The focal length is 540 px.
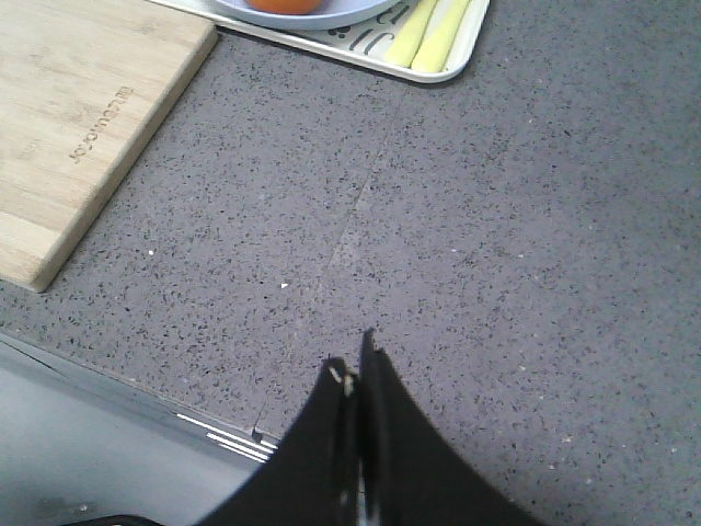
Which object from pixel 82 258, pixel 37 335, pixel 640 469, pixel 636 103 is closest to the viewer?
pixel 640 469

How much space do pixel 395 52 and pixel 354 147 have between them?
0.090m

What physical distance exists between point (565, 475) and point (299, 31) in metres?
0.357

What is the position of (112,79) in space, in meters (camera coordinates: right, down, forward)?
(-0.170, -0.124, 0.394)

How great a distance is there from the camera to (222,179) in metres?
0.371

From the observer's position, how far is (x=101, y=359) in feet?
1.037

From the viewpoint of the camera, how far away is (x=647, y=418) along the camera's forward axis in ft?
1.002

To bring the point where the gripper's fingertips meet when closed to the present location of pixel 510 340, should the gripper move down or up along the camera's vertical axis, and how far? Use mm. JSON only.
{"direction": "down", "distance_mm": 22}

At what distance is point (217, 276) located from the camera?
33.8 centimetres

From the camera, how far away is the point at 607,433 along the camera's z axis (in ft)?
0.987

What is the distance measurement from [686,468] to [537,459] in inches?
3.19

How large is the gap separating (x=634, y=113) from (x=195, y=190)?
1.074ft

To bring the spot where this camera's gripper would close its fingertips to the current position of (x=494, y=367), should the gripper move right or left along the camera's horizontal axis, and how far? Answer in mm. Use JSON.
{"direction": "right", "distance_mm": 83}

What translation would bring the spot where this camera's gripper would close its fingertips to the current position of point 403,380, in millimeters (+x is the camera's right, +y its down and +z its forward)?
(29, 43, 194)

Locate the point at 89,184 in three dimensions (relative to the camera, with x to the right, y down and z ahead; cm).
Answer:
(-16.7, -4.3, 35.3)

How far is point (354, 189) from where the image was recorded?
1.213ft

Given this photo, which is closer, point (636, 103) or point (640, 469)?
point (640, 469)

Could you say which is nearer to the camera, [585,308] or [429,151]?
[585,308]

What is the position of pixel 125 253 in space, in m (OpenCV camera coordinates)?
(-0.141, 0.002, 0.346)

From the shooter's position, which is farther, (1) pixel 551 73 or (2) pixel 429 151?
(1) pixel 551 73

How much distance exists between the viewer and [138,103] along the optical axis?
0.384m

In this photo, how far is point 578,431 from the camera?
0.987 feet

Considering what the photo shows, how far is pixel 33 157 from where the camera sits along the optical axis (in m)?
0.362

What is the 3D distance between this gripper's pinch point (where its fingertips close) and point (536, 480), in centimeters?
21.7

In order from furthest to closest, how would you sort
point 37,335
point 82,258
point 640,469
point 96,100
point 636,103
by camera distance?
1. point 636,103
2. point 96,100
3. point 82,258
4. point 37,335
5. point 640,469

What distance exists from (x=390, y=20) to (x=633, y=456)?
0.352 meters

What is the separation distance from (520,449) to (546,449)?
0.014 metres
